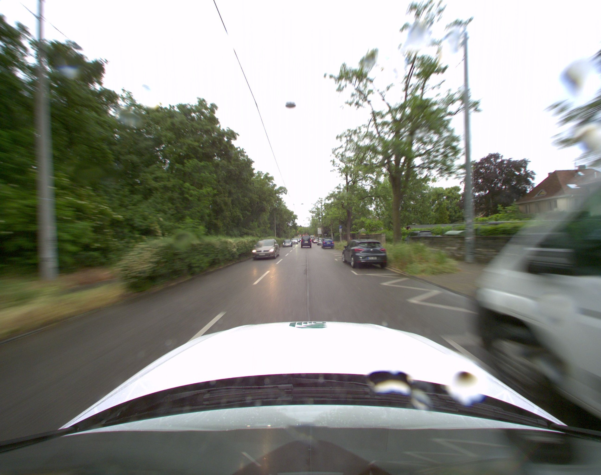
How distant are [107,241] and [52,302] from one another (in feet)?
35.0

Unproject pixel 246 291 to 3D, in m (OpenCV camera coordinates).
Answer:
(-1.70, 1.59, 6.58)

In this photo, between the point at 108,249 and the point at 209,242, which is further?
the point at 108,249

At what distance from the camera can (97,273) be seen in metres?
11.1

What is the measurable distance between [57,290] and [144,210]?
12.8 meters

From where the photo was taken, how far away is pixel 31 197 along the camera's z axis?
9463mm

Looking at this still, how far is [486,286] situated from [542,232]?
0.75 meters

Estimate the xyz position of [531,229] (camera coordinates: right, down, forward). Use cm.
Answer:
(207, -6, 206)

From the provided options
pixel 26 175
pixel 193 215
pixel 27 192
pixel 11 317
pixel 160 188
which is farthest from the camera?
pixel 193 215

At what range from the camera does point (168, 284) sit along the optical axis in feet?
26.8

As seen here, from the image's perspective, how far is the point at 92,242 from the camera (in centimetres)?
1198

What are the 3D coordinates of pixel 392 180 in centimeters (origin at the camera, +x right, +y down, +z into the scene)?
(498, -309, 1273)

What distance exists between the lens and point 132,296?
651 cm

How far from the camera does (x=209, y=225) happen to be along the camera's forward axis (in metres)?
30.9

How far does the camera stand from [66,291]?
5.27m

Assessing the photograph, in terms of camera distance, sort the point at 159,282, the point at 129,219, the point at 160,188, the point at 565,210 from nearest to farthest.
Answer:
the point at 565,210 → the point at 159,282 → the point at 129,219 → the point at 160,188

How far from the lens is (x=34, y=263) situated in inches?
398

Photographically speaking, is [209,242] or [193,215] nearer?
[209,242]

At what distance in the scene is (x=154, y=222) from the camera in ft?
52.3

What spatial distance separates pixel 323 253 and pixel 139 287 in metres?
16.1

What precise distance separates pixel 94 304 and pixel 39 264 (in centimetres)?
793

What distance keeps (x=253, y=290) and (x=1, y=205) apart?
476 inches

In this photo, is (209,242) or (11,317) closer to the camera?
(11,317)
